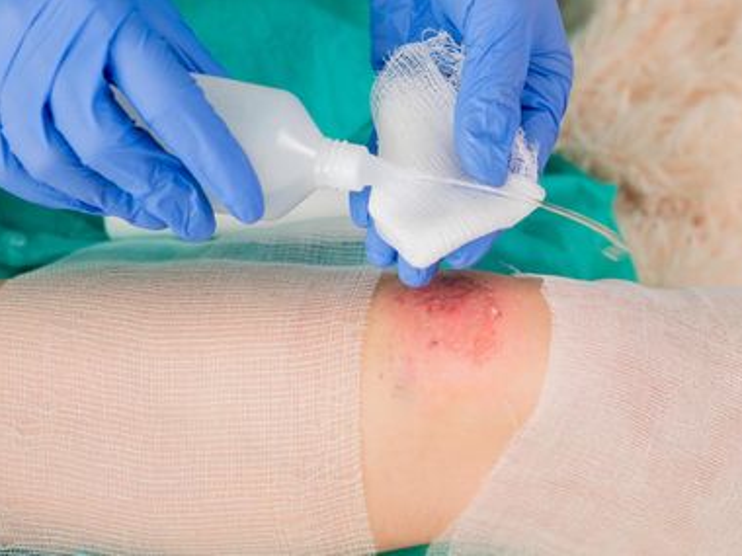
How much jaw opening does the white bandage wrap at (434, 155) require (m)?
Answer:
0.080
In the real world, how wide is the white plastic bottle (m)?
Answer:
0.049
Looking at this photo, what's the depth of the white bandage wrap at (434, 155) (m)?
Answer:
0.657
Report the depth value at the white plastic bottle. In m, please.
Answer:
0.643
